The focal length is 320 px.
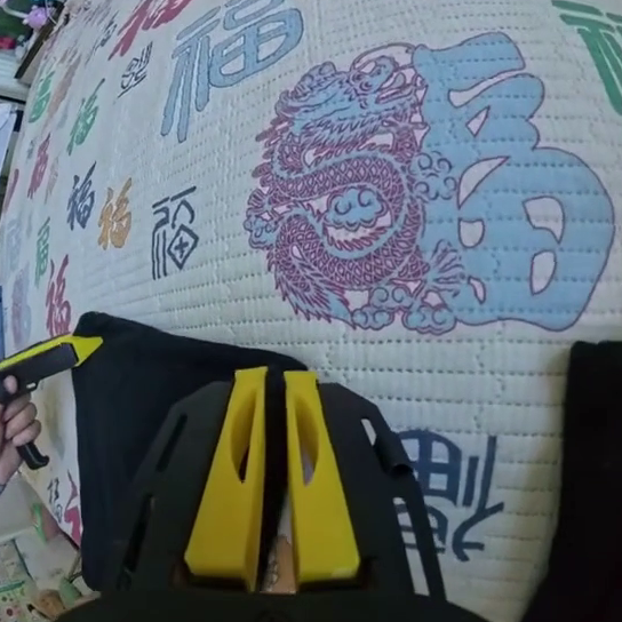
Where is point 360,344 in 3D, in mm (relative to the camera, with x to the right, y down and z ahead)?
(21, 14, 133)

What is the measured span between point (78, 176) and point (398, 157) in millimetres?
330

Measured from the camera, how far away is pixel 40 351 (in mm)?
223

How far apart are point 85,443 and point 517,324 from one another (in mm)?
345

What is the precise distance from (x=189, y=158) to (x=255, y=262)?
0.311 feet

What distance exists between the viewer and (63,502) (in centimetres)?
30.4

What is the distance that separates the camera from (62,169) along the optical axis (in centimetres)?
32.0

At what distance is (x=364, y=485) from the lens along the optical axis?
0.223 ft

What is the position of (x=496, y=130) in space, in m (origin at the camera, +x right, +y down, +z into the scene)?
(0.077, -0.078, 0.115)

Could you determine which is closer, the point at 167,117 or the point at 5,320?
the point at 167,117

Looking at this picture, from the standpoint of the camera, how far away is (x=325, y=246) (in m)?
0.143

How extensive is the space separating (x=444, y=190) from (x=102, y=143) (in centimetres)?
31.0

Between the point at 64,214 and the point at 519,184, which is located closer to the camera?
the point at 519,184

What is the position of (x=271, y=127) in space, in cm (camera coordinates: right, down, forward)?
(-1.9, -10.0, 16.2)

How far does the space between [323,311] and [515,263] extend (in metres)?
0.081

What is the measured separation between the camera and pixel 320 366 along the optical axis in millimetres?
140

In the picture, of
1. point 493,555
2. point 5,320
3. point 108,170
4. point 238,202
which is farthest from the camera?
point 5,320

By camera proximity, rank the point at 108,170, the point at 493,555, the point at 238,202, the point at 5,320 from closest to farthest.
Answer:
1. the point at 493,555
2. the point at 238,202
3. the point at 108,170
4. the point at 5,320

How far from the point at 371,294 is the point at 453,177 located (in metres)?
0.059

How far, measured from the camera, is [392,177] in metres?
0.132

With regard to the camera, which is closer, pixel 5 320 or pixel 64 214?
pixel 64 214

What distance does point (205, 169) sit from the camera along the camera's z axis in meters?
0.182

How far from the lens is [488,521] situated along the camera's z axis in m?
0.103
